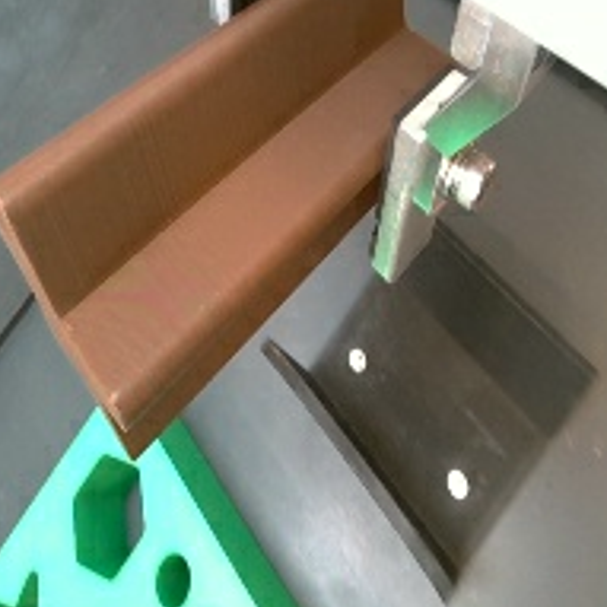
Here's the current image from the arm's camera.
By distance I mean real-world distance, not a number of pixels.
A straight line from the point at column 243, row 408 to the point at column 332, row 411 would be 3.2 in long.
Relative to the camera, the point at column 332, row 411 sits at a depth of 10.7 in.
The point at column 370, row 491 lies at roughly 9.4 in from the camera.
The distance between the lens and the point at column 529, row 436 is 10.6 in.
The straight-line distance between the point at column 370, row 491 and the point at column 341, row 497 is 2.5 in.
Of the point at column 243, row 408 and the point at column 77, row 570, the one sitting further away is the point at column 243, row 408.
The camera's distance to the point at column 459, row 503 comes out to 10.7 in.
